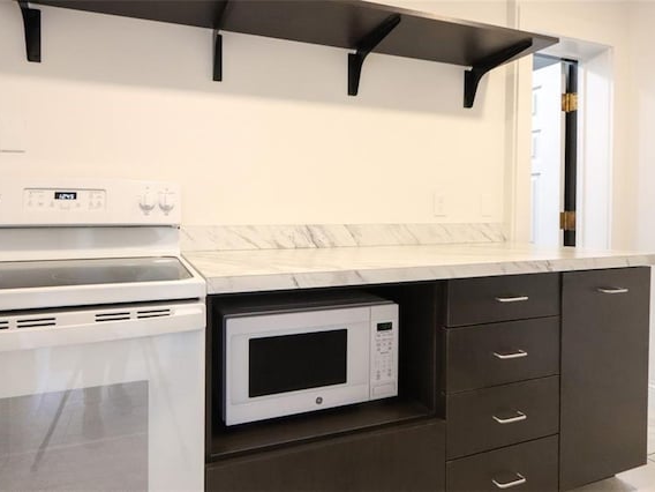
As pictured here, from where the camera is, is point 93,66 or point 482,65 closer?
point 93,66

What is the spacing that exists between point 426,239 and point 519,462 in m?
0.93

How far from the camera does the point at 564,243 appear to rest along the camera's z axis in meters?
2.98

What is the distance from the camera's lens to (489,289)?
1.52 m

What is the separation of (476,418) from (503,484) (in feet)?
0.75

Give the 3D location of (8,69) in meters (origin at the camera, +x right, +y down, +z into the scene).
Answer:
(-0.95, -0.52, 1.59)

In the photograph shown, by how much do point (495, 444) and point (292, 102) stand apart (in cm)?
135

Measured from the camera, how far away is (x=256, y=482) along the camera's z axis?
126cm

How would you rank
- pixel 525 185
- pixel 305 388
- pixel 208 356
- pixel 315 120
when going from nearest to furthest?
pixel 208 356, pixel 305 388, pixel 315 120, pixel 525 185

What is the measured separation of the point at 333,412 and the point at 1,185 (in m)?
1.10

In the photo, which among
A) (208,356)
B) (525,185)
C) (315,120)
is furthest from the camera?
(525,185)

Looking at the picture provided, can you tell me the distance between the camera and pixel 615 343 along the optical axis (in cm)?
173

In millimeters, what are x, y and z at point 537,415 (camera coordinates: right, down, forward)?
(650, 522, 1604)

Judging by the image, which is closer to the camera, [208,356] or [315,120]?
[208,356]

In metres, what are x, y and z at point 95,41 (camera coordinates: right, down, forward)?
(-0.73, -0.65, 1.68)

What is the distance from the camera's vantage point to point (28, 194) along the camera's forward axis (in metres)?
1.47

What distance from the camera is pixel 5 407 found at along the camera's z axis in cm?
102

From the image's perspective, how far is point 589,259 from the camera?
65.2 inches

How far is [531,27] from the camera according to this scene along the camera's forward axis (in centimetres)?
234

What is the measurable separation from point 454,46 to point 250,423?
157 cm

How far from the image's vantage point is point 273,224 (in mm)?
1920

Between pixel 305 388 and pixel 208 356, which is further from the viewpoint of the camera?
pixel 305 388

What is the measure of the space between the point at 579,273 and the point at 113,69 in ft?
5.33
